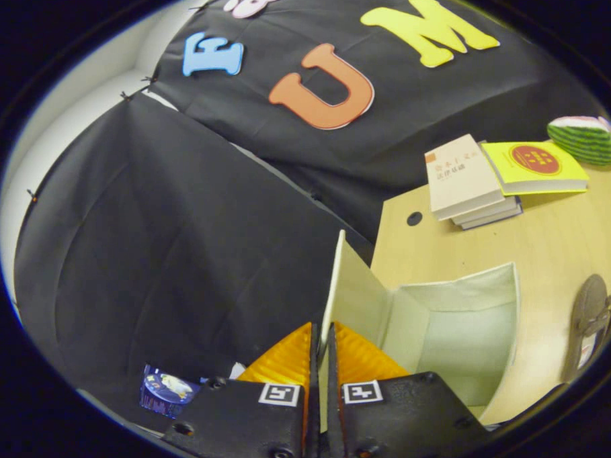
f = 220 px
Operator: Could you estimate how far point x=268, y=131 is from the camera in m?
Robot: 0.814m.
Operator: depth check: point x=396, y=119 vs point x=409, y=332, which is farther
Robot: Point x=396, y=119.
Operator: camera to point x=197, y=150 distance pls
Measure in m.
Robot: 0.811m.
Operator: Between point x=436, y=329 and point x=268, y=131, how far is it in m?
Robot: 0.936m.
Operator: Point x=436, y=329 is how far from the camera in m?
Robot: 0.345m.
